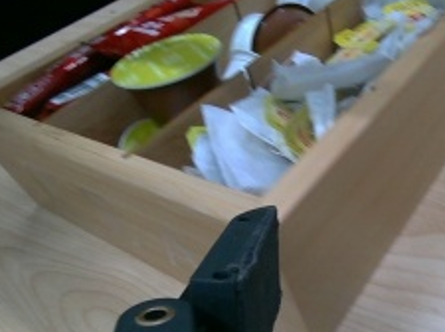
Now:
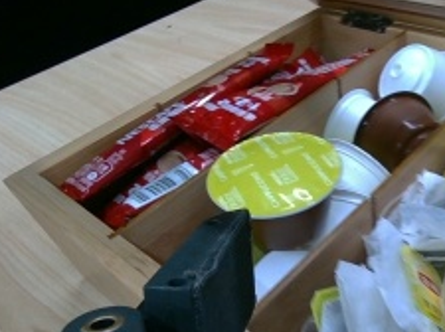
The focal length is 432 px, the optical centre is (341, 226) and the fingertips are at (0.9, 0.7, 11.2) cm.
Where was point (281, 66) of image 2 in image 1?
[191, 4]
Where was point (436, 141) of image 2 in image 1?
[305, 28]
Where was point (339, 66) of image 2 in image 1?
out of view
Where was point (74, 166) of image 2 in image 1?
[11, 93]
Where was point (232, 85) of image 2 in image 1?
[144, 19]
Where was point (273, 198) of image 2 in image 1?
[162, 73]
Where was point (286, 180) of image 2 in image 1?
[174, 61]
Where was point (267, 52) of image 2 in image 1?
out of view
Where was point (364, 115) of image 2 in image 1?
[257, 27]
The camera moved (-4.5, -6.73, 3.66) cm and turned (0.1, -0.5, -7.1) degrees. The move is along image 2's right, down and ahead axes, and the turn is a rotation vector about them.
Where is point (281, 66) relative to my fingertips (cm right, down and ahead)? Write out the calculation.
In image 1: (191, 4)
Lens distortion: small
Corrected for the turn = (191, 4) rotated by (-0.1, 0.5, 7.1) degrees = (224, -11)
Disparity in y = -11 - 66 = -77 px
Pixels from centre = -11 - 226 = -237 px
Depth = (focal length × move down - pixels from centre × move ahead) / disparity = (432 × (-6.73) - (-237) × 3.66) / (-77) = (-2907.36 - (-867.42)) / (-77) = -2039.94 / (-77) = 26.5 cm
Right of the camera = (x - centre x) × depth / focal length = (281 - 341) × 26.5 / 432 = -3.7 cm
Down from the camera = (y - centre y) × depth / focal length = (66 - 226) × 26.5 / 432 = -9.8 cm
Offset = (right, down, depth) - fingertips = (-3.7, -9.8, 26.5) - (0.9, 0.7, 11.2) = (-4.6, -10.5, 15.3) cm
Between the fingers? no
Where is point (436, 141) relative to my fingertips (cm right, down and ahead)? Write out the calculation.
In image 1: (305, 28)
Lens distortion: small
Corrected for the turn = (305, 28) rotated by (-0.1, 0.5, 7.1) degrees = (333, 26)
Disparity in y = 26 - 141 = -115 px
Pixels from centre = 26 - 226 = -200 px
Depth = (focal length × move down - pixels from centre × move ahead) / disparity = (432 × (-6.73) - (-200) × 3.66) / (-115) = (-2907.36 - (-732)) / (-115) = -2175.36 / (-115) = 18.9 cm
Right of the camera = (x - centre x) × depth / focal length = (436 - 341) × 18.9 / 432 = 4.2 cm
Down from the camera = (y - centre y) × depth / focal length = (141 - 226) × 18.9 / 432 = -3.7 cm
Offset = (right, down, depth) - fingertips = (4.2, -3.7, 18.9) - (0.9, 0.7, 11.2) = (3.3, -4.4, 7.7) cm
Between the fingers? no
